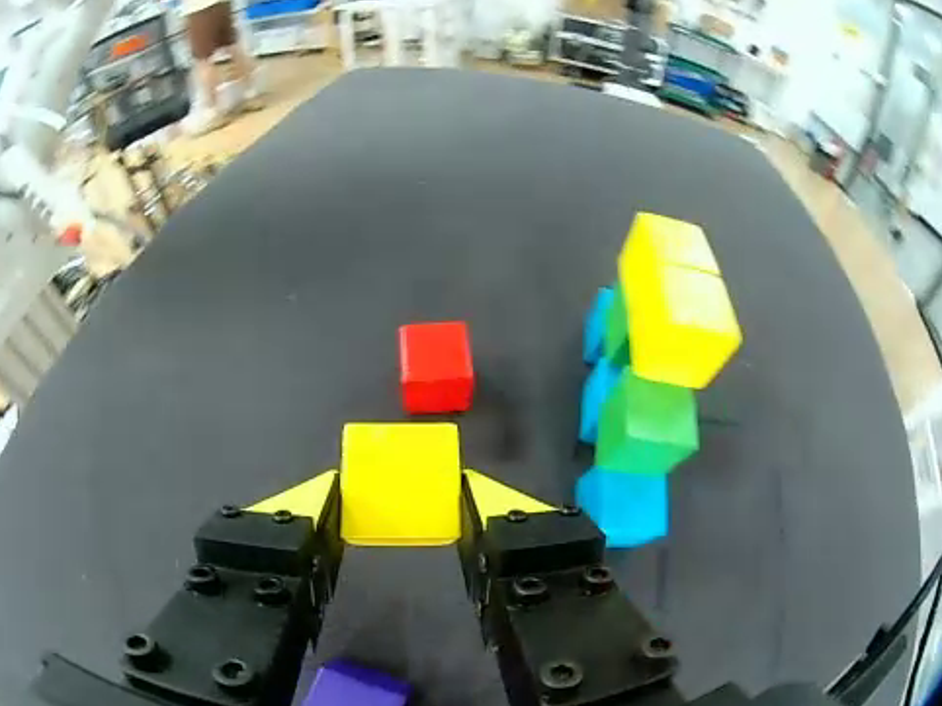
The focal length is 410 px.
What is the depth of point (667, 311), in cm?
11.5
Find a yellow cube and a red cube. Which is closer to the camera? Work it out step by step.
Yellow cube: at (399, 468), depth ≈ 10.4 cm
Red cube: at (434, 354), depth ≈ 17.9 cm
Comparison: 10.4 < 17.9
Answer: yellow cube
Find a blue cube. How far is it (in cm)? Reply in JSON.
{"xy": [626, 505], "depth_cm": 13.0}
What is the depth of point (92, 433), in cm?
18.1
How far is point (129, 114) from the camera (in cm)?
127.6
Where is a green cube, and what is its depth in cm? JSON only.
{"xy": [647, 427], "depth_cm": 12.0}
